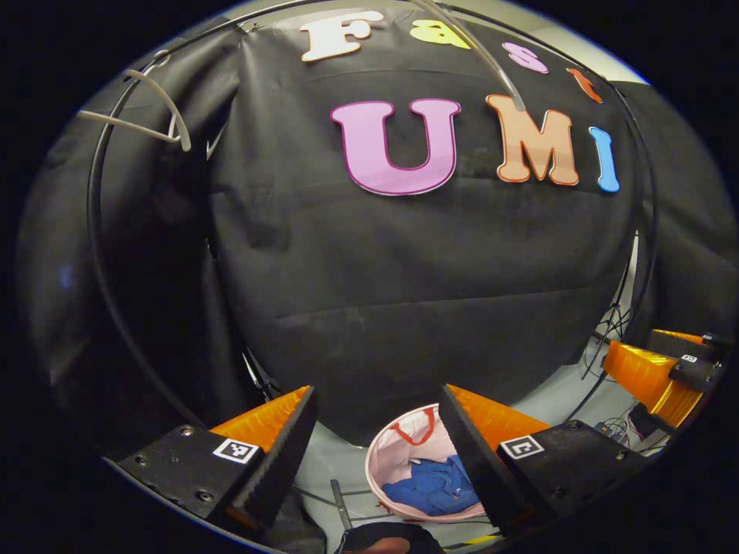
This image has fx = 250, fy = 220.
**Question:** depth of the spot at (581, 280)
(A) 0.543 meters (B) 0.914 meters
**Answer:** A

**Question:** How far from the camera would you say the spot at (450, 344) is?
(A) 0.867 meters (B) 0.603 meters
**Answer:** B

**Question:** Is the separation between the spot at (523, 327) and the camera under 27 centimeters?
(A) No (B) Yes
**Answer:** A

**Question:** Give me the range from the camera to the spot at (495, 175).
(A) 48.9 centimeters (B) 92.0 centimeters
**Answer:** A

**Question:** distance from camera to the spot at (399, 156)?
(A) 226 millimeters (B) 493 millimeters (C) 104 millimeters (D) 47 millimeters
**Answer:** B

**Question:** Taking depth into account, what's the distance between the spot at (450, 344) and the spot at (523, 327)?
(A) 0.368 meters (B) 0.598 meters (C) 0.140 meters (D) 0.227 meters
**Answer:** D

